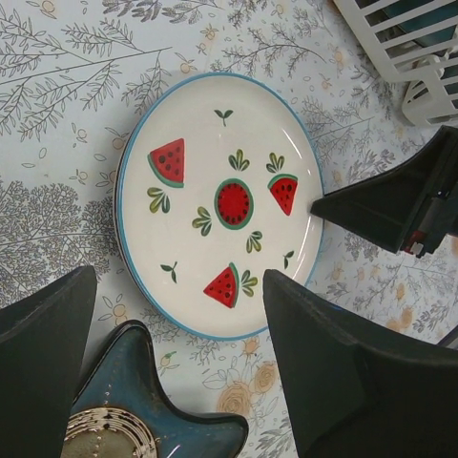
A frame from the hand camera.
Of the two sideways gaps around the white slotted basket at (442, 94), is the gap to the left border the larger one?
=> yes
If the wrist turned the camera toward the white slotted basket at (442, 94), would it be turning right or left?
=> right
